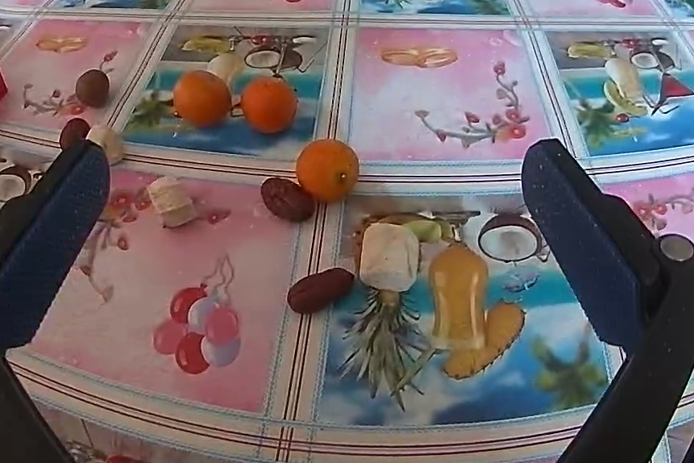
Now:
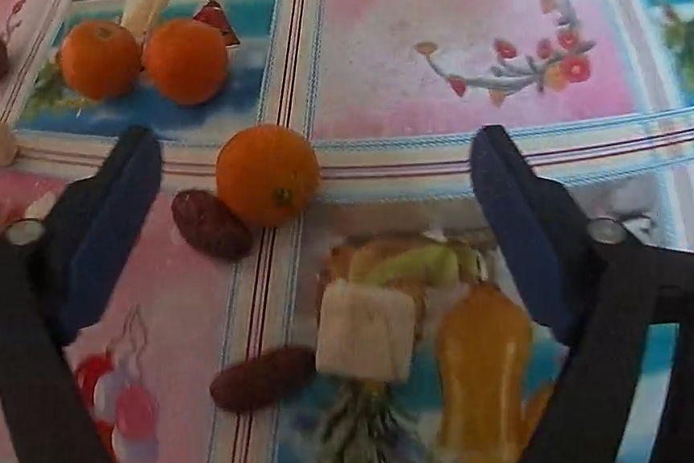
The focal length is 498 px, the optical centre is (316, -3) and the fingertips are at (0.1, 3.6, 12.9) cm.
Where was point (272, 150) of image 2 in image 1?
[336, 152]
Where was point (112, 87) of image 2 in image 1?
[211, 118]
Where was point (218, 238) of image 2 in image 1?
[292, 208]
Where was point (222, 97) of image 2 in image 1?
[287, 131]
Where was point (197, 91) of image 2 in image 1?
[277, 125]
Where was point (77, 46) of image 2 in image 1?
[190, 87]
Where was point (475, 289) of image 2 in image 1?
[452, 245]
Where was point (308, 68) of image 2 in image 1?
[345, 119]
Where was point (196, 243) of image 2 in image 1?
[275, 211]
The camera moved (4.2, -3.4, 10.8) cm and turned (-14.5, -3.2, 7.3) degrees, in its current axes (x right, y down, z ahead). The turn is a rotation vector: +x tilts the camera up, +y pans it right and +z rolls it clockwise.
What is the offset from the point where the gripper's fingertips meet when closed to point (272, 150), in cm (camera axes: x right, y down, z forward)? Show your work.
Same point in image 1: (336, 152)
Lens distortion: small
With the camera's turn undone = (336, 152) rotated by (14.5, 3.2, -7.3) degrees = (374, 17)
Parallax in y = 17 - 150 = -133 px
Pixels from centre = 17 - (-3) = 20 px
Depth = (focal length * move down - pixels from centre * move ahead) / parallax = (498 * (-3.4) - 20 * 10.8) / (-133) = (-1693.2 - 216) / (-133) = -1909.2 / (-133) = 14.4 cm
Right of the camera ≈ -1.3 cm
Down from the camera ≈ 4.6 cm
From the fingertips = (right, down, depth) - fingertips = (-1.3, 4.6, 14.4) - (0.1, 3.6, 12.9) = (-1.4, 1.0, 1.5) cm
Between the fingers? maybe
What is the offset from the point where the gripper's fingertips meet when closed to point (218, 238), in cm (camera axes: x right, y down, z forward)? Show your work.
Same point in image 1: (292, 208)
Lens distortion: large, but it mostly cancels out here
With the camera's turn undone = (292, 208) rotated by (14.5, 3.2, -7.3) degrees = (338, 71)
Parallax in y = 71 - 238 = -167 px
Pixels from centre = 71 - (-3) = 74 px
Depth = (focal length * move down - pixels from centre * move ahead) / parallax = (498 * (-3.4) - 74 * 10.8) / (-167) = (-1693.2 - 799.2) / (-167) = -2492.4 / (-167) = 14.9 cm
Right of the camera ≈ -3.2 cm
Down from the camera ≈ 8.0 cm
From the fingertips = (right, down, depth) - fingertips = (-3.2, 8.0, 14.9) - (0.1, 3.6, 12.9) = (-3.3, 4.4, 2.0) cm
Between the fingers? no
